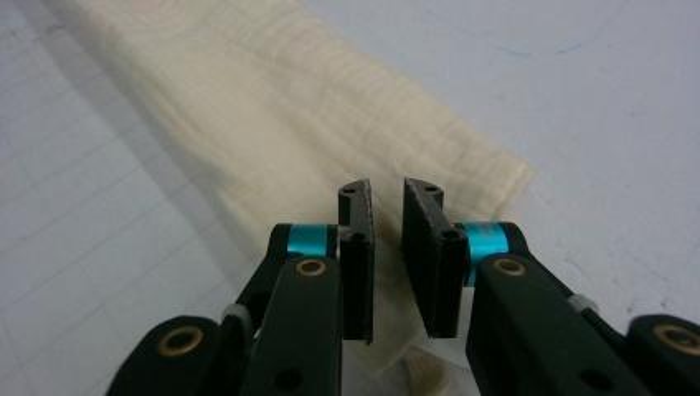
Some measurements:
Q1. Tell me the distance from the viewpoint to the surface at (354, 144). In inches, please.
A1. 4.9 in

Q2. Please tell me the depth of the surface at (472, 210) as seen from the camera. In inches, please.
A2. 4.2 in

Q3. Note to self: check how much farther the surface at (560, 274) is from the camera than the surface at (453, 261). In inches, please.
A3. 1.5 in

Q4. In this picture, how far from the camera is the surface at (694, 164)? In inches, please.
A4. 5.0 in

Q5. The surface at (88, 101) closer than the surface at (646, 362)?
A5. no

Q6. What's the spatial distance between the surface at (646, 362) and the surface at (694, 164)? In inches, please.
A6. 4.6 in

